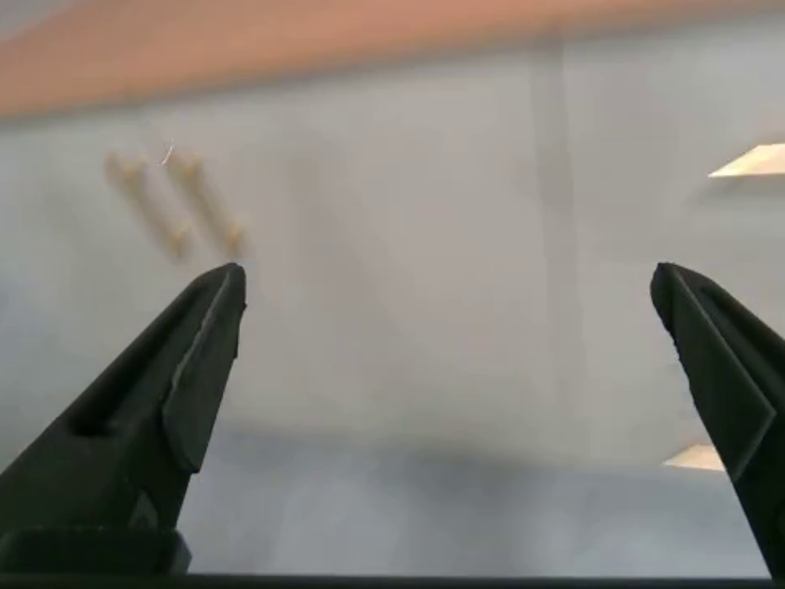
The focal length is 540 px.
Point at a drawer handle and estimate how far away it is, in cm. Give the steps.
Location: (126, 172)
Endpoints: (113, 154), (188, 248)
Size in the image = √((188 - 113)² + (248 - 154)²) = 120 px
Real size ≈ 13.0 cm
Depth = focal length · real size / size in the image = 540 · 13.0 / 120 = 58.5 cm
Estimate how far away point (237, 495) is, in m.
1.106
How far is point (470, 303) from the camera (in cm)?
59.4
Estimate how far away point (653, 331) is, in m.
0.550
